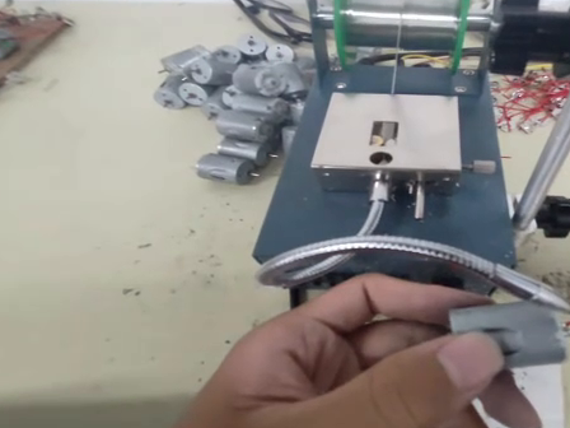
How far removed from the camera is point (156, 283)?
0.270 metres

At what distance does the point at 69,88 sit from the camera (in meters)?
0.419

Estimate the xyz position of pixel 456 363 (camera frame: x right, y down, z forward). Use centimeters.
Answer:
(4.4, 5.2, 10.3)

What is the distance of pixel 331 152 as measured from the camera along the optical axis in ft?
0.596

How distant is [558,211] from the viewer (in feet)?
0.588

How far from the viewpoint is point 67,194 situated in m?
0.335

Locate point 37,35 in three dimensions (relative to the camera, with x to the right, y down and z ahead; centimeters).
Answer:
(-23.5, -23.6, 47.8)

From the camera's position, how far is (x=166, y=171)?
333 millimetres

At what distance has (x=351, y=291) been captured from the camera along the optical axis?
0.487 ft

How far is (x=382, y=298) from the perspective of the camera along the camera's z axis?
14.3 cm

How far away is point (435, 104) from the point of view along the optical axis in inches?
7.01
